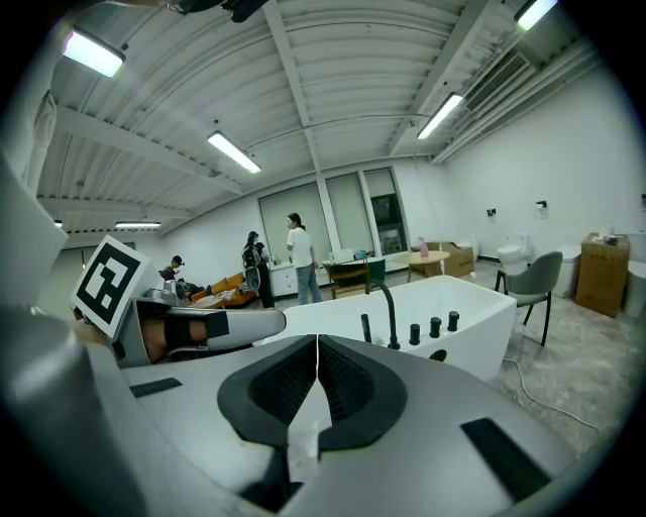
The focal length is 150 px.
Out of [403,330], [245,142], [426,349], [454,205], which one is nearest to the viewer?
[426,349]

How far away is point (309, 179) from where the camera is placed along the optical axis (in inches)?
129.68

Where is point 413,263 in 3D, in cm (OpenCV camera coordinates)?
(83.3, 2.2, 125.2)

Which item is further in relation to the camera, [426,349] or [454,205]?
[454,205]

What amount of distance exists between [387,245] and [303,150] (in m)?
2.76

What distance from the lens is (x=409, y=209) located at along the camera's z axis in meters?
3.15

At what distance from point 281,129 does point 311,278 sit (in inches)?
89.03

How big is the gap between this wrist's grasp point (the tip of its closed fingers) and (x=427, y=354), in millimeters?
710

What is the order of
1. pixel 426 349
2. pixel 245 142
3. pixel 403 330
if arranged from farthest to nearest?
1. pixel 245 142
2. pixel 403 330
3. pixel 426 349

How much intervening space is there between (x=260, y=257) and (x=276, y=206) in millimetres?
1509

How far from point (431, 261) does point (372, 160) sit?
2.82m

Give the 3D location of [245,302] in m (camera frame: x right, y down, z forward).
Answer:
(-1.748, 0.979, 3.318)

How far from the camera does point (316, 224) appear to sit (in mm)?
3509

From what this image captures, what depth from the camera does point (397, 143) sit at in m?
2.35

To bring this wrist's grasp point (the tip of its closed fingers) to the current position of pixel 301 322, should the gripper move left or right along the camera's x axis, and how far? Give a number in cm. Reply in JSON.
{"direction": "left", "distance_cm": 15.4}

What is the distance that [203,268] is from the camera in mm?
3746

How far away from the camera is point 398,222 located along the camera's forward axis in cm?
341.3

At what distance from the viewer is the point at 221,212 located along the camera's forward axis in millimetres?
3538

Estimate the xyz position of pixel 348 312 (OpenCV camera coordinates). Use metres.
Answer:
(0.231, 0.425, 1.206)

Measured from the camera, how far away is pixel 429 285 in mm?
1141

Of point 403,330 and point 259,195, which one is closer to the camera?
point 403,330

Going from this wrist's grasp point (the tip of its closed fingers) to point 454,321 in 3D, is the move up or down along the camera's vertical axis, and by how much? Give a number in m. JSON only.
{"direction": "down", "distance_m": 0.208}

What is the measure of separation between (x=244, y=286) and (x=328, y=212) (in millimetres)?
2464

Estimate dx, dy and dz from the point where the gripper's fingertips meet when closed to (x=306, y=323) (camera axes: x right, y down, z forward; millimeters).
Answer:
(-112, 476, 1122)

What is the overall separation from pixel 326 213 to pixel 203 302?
3310 millimetres

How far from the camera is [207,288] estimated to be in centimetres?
371.7

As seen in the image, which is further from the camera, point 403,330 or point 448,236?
point 448,236
